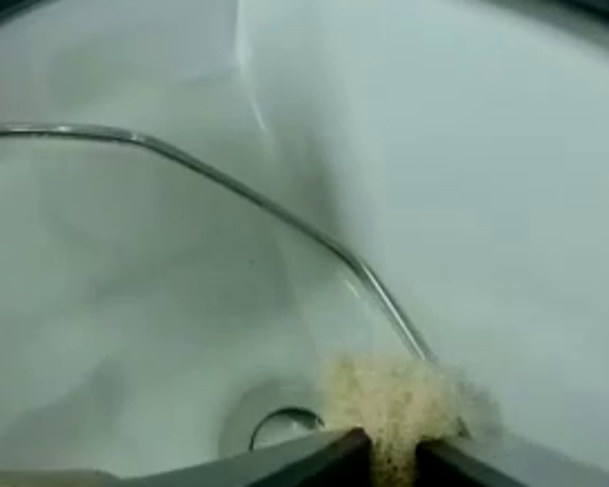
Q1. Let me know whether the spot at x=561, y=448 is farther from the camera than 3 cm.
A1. Yes.

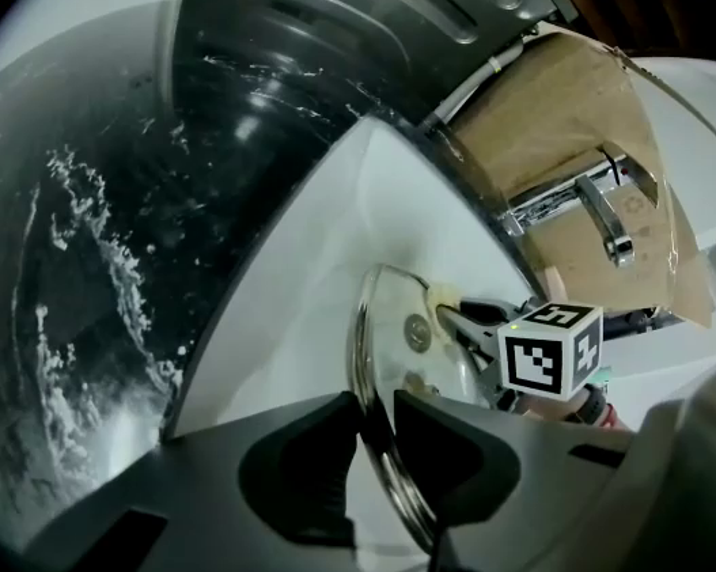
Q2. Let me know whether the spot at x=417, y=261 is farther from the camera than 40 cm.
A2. No.

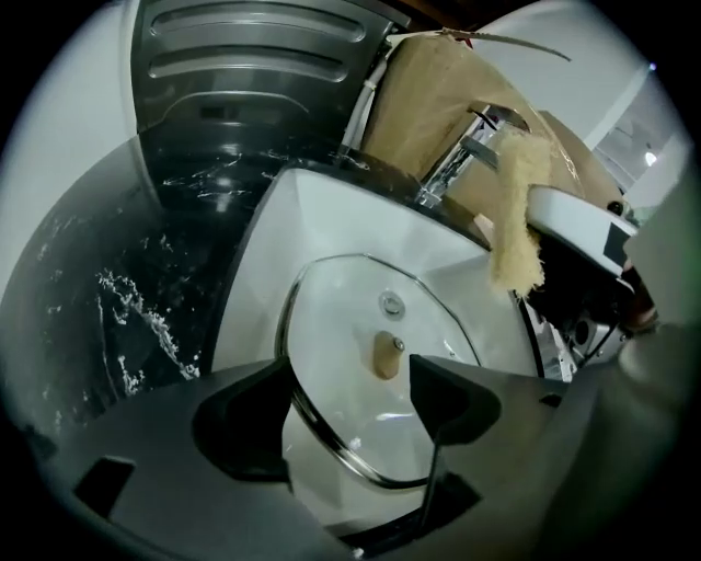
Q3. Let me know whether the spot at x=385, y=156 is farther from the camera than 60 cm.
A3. No.

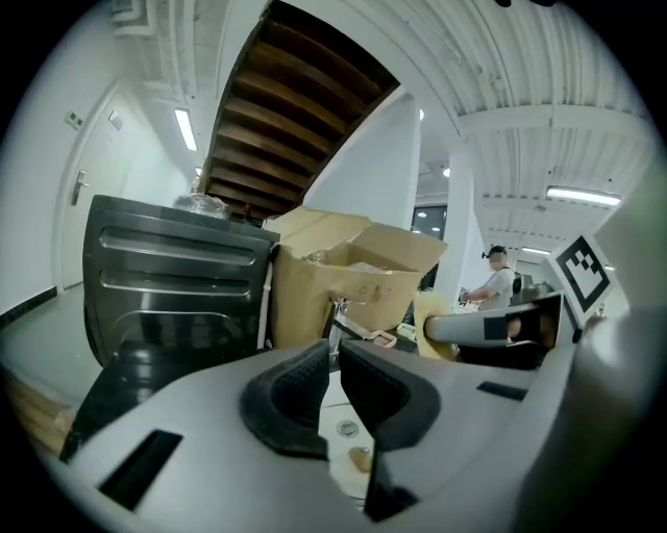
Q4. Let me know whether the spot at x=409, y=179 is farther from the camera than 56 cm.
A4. Yes.

